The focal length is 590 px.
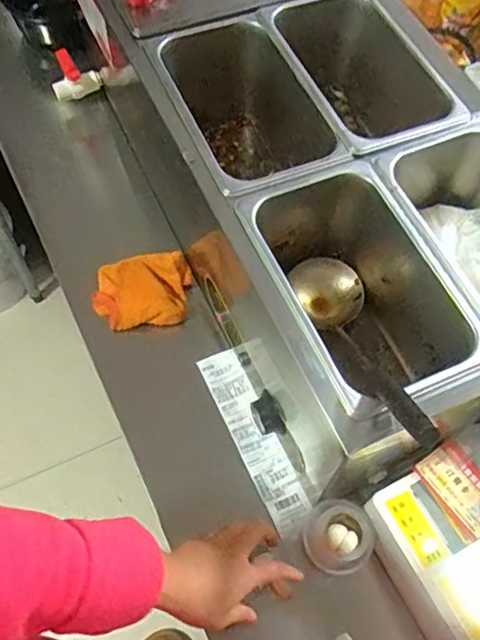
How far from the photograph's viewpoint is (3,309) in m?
1.776

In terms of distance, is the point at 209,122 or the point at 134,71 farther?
the point at 134,71

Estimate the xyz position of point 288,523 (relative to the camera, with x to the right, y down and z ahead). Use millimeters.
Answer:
(57, 239, 673)

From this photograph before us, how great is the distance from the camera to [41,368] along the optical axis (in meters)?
1.938

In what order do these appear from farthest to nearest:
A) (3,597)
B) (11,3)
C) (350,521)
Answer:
(11,3) → (350,521) → (3,597)

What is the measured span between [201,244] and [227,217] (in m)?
0.241

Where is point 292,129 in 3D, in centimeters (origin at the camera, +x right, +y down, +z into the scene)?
(7.5, -27.1, 86.1)

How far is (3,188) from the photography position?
1506 mm

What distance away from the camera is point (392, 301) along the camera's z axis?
2.204 feet

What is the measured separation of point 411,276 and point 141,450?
781 mm

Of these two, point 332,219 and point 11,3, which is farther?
point 11,3

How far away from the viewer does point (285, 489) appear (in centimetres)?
69.2

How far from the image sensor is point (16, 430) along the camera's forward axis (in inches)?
79.36

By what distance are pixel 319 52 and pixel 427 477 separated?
58.9 cm

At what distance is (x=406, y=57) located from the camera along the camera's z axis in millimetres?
852

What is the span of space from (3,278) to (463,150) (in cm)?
134.2

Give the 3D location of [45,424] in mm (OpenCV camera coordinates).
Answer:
(-672, 365, 2031)

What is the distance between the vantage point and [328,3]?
0.793 metres

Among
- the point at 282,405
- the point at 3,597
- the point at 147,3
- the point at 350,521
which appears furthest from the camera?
the point at 147,3

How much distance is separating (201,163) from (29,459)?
1721 millimetres

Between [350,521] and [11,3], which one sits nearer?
[350,521]

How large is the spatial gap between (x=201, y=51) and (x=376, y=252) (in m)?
0.332

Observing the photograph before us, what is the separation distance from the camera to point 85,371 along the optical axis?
6.536 feet
